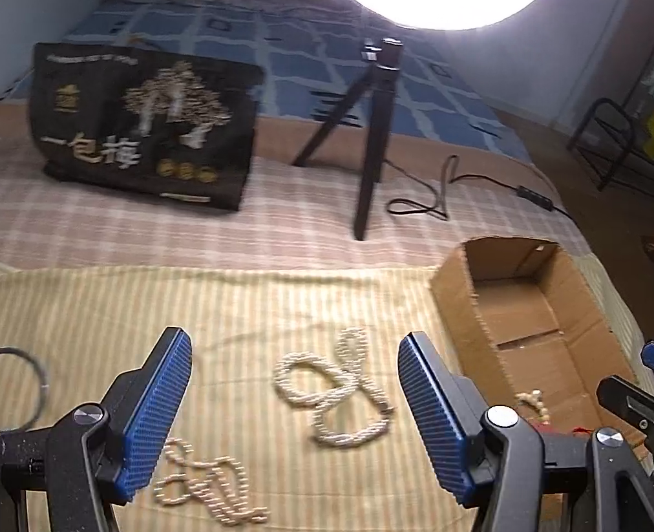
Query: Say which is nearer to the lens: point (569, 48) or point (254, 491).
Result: Point (254, 491) is nearer.
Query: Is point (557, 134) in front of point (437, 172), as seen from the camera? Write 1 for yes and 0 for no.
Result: 0
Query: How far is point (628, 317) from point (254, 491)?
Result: That's roughly 53.2 cm.
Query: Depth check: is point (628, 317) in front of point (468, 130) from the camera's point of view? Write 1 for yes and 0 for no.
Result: 1
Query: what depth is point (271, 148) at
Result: The camera is 47.4 cm from point (271, 148).
